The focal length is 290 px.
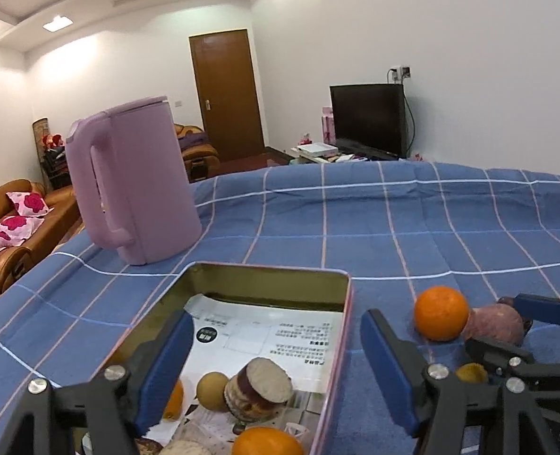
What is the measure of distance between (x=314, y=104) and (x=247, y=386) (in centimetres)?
290.3

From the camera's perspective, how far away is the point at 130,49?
125.07 inches

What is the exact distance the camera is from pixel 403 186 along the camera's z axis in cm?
39.0

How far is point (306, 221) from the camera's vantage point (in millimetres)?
399

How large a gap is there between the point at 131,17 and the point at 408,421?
483.0 centimetres

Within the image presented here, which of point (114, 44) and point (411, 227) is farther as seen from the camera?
point (114, 44)

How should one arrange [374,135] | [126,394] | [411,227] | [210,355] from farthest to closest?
[374,135]
[411,227]
[210,355]
[126,394]

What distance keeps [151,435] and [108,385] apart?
5.24 inches

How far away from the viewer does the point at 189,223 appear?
0.400 m

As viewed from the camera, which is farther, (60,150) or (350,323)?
(60,150)

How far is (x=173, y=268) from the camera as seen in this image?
34.6 cm

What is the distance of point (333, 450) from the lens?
0.133 metres

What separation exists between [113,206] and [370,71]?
1.966 metres

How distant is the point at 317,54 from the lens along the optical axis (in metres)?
2.331

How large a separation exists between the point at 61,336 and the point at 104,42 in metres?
4.566

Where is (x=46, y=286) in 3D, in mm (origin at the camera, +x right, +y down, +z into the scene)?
(-313, 75, 287)

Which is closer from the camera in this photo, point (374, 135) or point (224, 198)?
point (224, 198)

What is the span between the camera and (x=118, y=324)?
0.254 metres

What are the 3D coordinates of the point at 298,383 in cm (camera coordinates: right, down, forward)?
(1.3, 11.0, 18.4)

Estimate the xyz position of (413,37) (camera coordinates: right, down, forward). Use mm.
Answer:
(760, -1094, 1253)

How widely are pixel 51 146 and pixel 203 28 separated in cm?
275.7

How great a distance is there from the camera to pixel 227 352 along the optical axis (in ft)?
0.711

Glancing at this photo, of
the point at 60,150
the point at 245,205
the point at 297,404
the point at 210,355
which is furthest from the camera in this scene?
the point at 60,150
